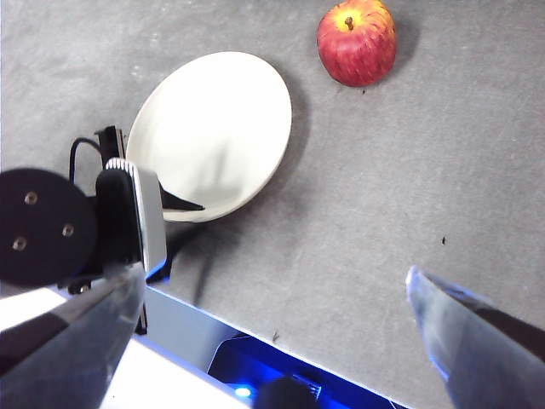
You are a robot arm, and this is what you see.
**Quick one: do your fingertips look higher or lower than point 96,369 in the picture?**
In the picture, the fingertips appear higher than point 96,369.

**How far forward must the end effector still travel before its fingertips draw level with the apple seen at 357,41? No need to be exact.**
That'd be 240 mm.

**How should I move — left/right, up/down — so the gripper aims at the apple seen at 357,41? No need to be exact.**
67 mm right and 82 mm up should do it.

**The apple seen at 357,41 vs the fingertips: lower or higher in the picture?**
In the picture, the apple seen at 357,41 appears higher than the fingertips.

